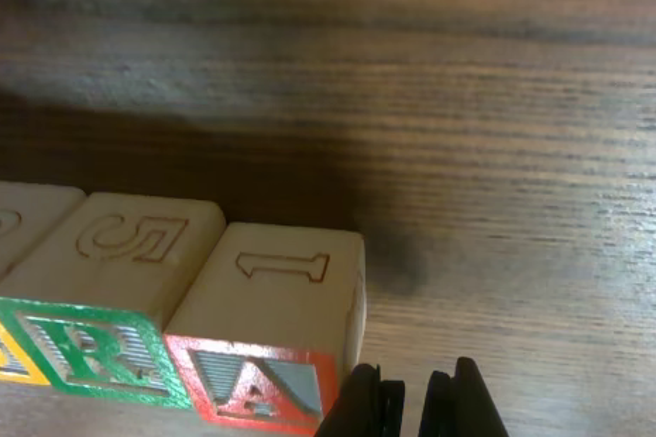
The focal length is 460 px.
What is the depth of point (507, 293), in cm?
10.4
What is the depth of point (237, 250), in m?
0.090
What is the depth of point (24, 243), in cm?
8.3
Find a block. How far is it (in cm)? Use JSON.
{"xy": [85, 302], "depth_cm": 7.4}
